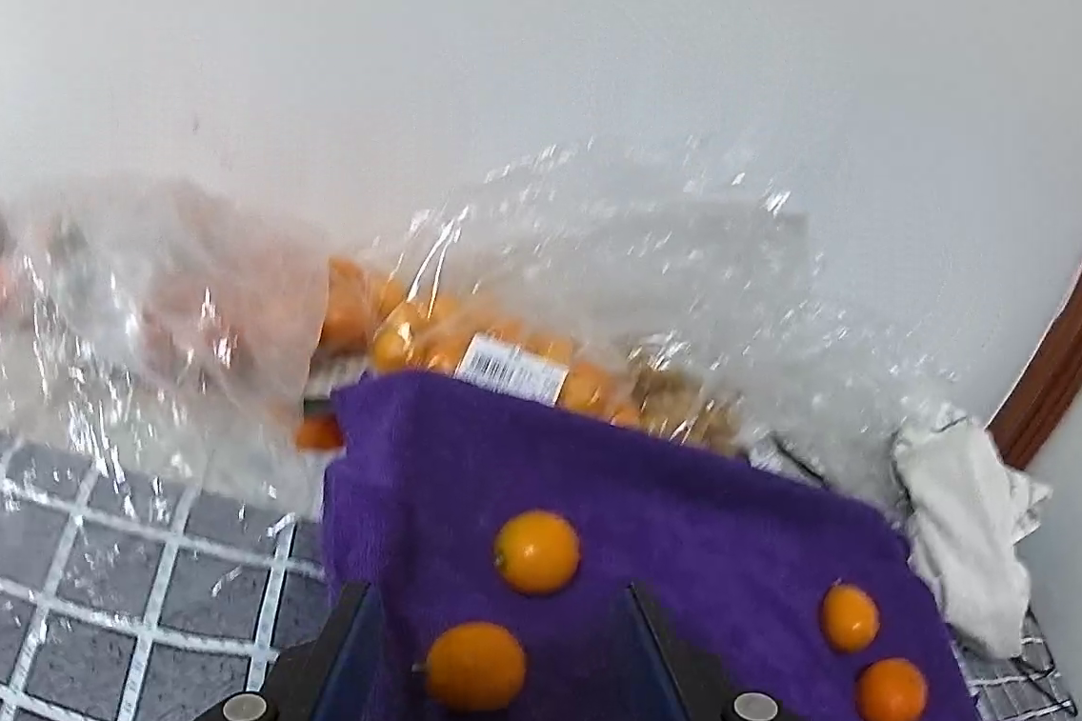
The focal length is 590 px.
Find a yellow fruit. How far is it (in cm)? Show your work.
Pixel: (537, 551)
Edges: (494, 552), (579, 552)
Span in pixels = 579 - 494 = 85 px
Real span ≈ 3.4 cm
Depth = focal length × real span / span in pixels = 590 × 3.4 / 85 = 23.6 cm
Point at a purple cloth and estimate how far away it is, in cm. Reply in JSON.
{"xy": [738, 551], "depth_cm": 30.9}
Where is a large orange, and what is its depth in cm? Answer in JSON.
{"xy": [891, 690], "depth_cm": 22.9}
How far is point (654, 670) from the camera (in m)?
0.088
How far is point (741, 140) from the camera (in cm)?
34.8
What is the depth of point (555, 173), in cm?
31.6
